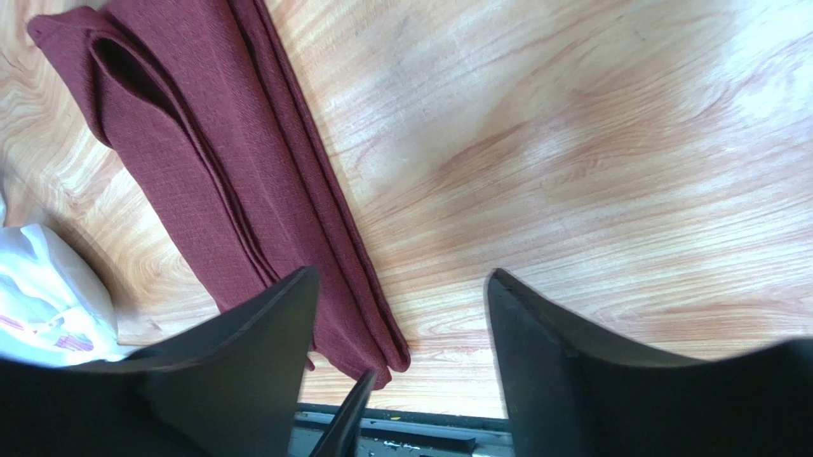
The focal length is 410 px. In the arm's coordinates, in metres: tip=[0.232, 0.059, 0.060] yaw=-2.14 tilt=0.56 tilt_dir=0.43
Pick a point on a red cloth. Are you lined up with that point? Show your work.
Red cloth: pixel (173, 67)
Going straight down, the gripper lands at: (453, 209)
Gap right in the picture ≈ -0.162 m
Gap up in the picture ≈ 0.049 m
Picture right, in the arm's axes = (cos(yaw), sin(yaw)) = (cos(-2.14), sin(-2.14)) = (-0.539, -0.842)
Picture up, in the arm's axes = (-sin(yaw), cos(yaw)) = (0.842, -0.539)
Move = gap right × picture right + gap up × picture up = -0.162 × (-0.539, -0.842) + 0.049 × (0.842, -0.539) = (0.129, 0.110) m
Target = tip + move = (0.232, 0.059) + (0.129, 0.110) = (0.361, 0.169) m
Distance to move = √(0.129² + 0.110²) = 0.170 m
Lined up (within 0.02 m)? 0.170 ≥ 0.02, so no
